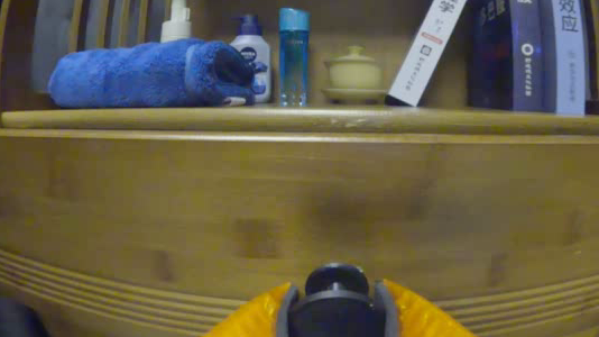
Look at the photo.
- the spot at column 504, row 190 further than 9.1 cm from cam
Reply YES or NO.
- YES.
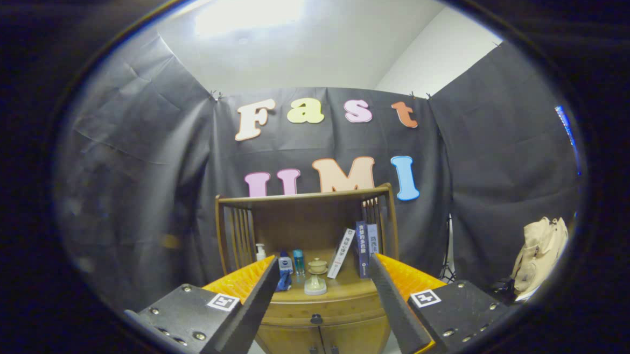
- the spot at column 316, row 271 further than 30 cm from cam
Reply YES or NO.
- YES.
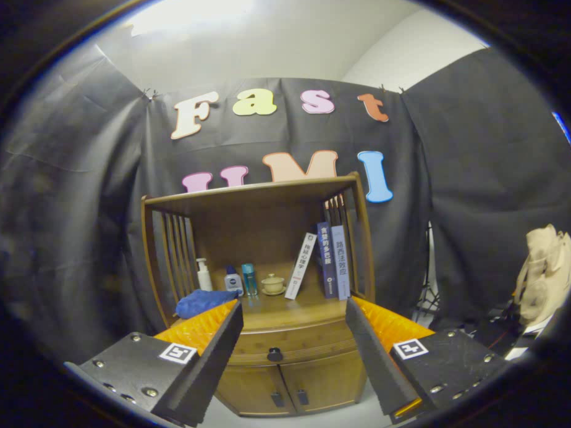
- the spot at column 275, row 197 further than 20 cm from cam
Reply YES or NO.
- YES.
